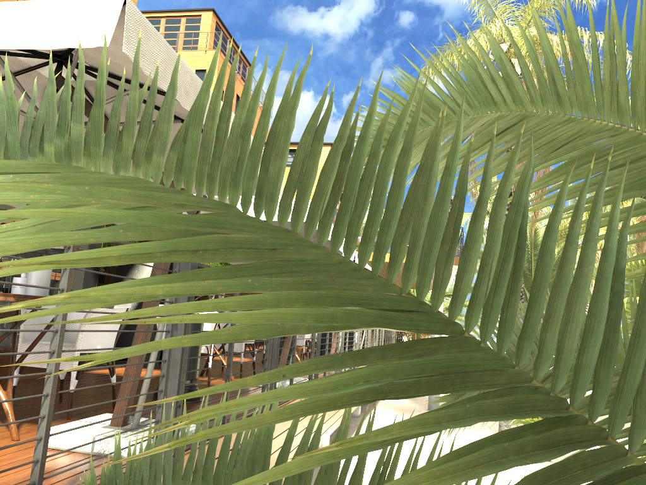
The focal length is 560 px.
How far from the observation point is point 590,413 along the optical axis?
0.47 metres

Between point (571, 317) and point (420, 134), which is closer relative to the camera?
point (571, 317)

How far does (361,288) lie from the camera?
1.69 ft

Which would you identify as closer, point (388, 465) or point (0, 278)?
point (388, 465)

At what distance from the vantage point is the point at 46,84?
380 centimetres

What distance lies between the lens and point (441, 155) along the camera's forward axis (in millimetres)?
1621

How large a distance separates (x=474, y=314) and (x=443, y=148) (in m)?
1.19

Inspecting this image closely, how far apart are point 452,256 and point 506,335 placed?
10 cm

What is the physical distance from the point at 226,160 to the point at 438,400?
214cm

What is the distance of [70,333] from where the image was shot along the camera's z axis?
4.16 m

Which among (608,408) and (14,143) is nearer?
(14,143)

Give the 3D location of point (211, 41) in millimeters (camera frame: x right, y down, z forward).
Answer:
(-6517, -11135, 32738)

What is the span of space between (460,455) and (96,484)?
149cm

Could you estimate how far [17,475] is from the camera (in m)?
2.34

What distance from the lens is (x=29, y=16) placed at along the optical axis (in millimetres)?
2158

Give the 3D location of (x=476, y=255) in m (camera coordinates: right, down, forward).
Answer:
(0.16, 0.02, 0.57)

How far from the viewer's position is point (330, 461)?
1.07 ft

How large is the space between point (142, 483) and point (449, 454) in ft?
4.07

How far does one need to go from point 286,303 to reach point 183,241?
122 mm

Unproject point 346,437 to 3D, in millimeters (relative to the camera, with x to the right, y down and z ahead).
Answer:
(47, 421, 1144)

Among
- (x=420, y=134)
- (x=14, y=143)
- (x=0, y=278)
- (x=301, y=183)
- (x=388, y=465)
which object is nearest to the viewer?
(x=301, y=183)

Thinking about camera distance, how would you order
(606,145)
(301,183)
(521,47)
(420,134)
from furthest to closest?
1. (521,47)
2. (420,134)
3. (606,145)
4. (301,183)

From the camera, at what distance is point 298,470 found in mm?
315
